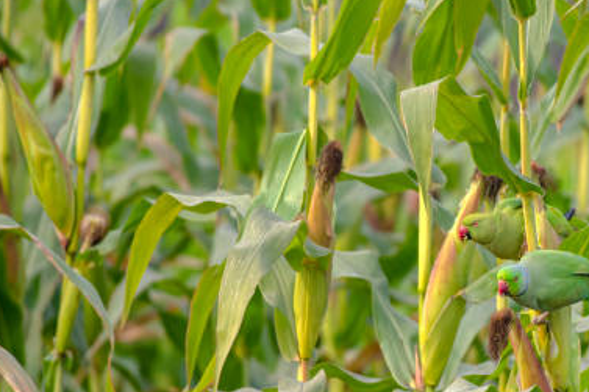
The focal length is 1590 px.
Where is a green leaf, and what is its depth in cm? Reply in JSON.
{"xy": [247, 274], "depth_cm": 214.8}
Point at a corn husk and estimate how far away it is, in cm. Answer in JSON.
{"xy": [316, 266], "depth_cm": 236.2}
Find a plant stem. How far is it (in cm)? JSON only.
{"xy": [311, 86], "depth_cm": 238.2}
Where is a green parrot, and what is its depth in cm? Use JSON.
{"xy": [585, 285], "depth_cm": 199.4}
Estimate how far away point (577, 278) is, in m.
1.988
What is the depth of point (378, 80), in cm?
248.2
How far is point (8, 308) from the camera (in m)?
2.950
